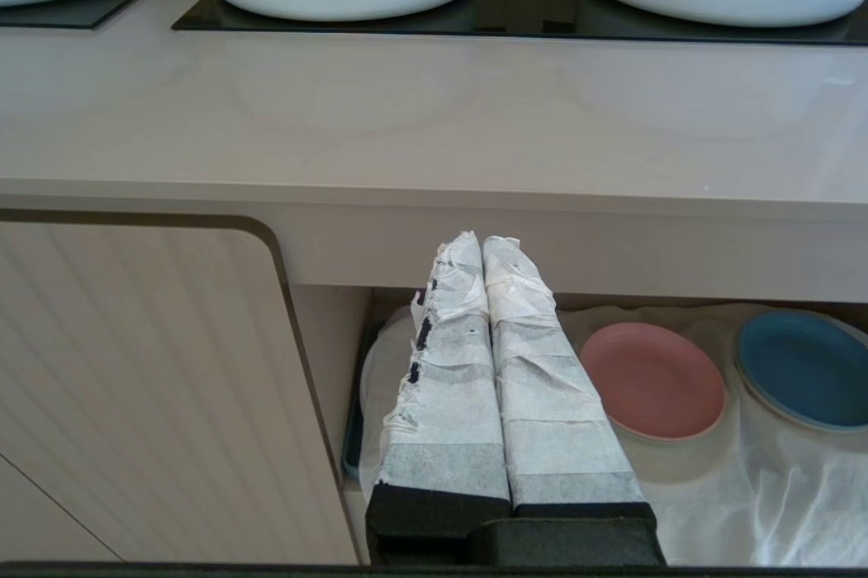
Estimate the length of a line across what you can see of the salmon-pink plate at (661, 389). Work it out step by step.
Physical size ≈ 18.2 cm
Endpoints: (627, 322), (686, 437)
Size in pixels = √((686 - 627)² + (437 - 322)²) = 129 px
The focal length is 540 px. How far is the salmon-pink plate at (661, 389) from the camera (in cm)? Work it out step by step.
Depth = focal length · physical size / size in pixels = 540 · 18.2 / 129 = 76.2 cm
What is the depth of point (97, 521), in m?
0.774
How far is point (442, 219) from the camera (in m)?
0.379
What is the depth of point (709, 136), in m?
0.408
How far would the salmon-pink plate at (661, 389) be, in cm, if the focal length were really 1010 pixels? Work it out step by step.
Depth = focal length · physical size / size in pixels = 1010 · 18.2 / 129 = 142.5 cm
